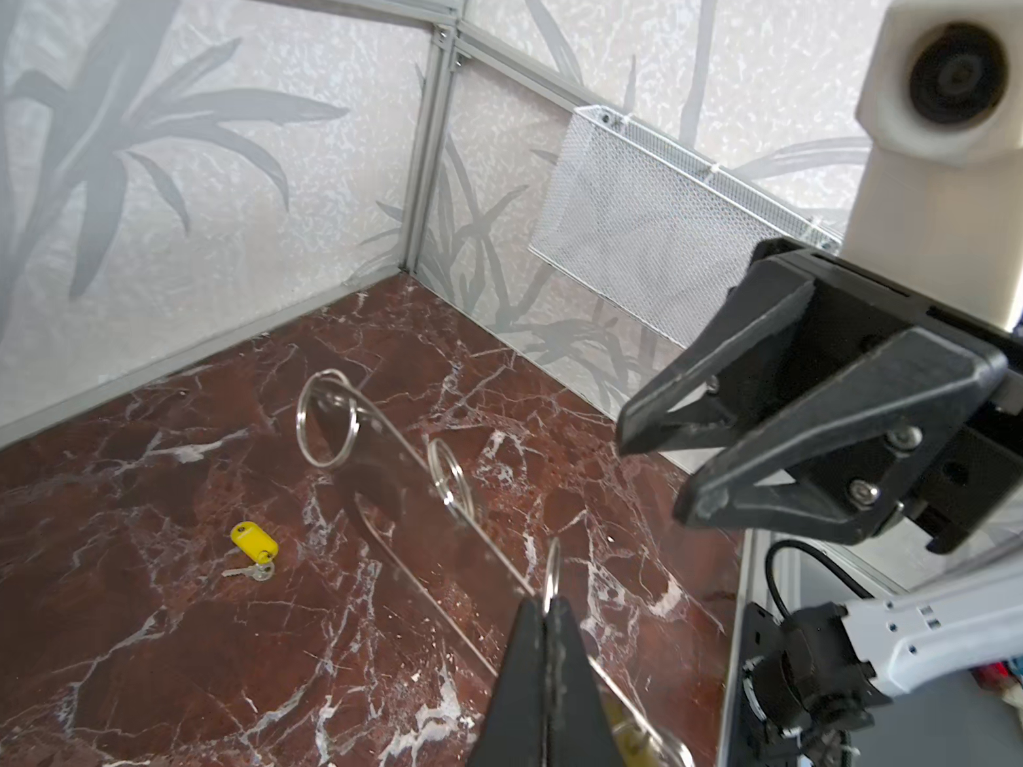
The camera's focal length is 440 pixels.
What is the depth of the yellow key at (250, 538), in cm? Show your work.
Physical size ~ 5.0 cm
Opposite edges: (236, 525), (273, 559)
Apparent size = sqrt((273 - 236)**2 + (559 - 525)**2) = 50 px
Distance = focal length * physical size / apparent size = 440 * 5.0 / 50 = 44.0 cm
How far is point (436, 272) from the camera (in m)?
0.858
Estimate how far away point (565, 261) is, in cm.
62.9
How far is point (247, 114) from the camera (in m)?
0.480
